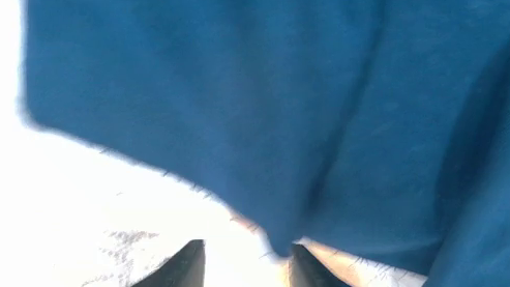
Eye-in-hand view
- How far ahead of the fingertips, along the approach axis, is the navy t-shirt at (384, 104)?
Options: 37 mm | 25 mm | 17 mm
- 37 mm
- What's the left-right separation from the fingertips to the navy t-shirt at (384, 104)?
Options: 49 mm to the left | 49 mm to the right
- 49 mm to the right
